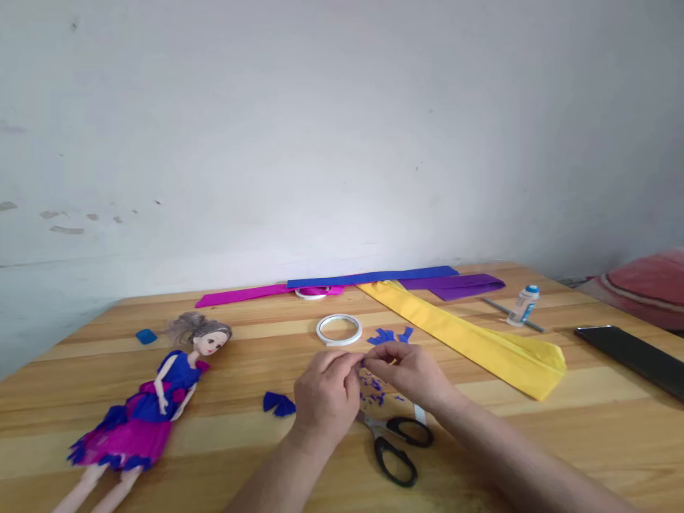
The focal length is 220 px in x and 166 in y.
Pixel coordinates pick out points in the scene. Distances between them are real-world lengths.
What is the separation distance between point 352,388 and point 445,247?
1.950ft

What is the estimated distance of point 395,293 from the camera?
1.886 feet

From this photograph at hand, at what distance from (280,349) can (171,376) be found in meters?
0.17

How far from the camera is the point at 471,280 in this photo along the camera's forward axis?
23.86 inches

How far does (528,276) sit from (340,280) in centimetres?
52.9

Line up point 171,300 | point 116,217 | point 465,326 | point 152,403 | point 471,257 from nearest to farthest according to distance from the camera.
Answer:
point 152,403 < point 465,326 < point 116,217 < point 171,300 < point 471,257

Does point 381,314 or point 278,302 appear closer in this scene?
point 381,314

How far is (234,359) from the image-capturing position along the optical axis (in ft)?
1.30

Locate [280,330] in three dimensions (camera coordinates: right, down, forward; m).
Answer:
(-0.131, 0.209, 0.473)

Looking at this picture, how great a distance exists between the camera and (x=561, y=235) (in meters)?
0.70

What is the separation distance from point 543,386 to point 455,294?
0.897 feet

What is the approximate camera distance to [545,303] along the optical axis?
1.735ft

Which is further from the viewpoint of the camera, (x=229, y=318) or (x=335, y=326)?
(x=229, y=318)

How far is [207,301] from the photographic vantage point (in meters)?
0.59

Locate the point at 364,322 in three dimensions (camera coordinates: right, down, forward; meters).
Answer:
(0.047, 0.189, 0.486)

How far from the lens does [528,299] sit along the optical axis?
1.391 feet

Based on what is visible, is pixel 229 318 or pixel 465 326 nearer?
pixel 465 326

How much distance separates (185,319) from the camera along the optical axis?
17.13 inches

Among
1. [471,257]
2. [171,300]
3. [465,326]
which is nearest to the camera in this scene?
[465,326]

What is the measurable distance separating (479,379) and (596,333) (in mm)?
267

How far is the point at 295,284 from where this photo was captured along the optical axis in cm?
63.9

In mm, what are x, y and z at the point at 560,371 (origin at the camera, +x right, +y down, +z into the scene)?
(332, 233, 351)

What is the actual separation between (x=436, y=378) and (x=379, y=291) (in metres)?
0.34
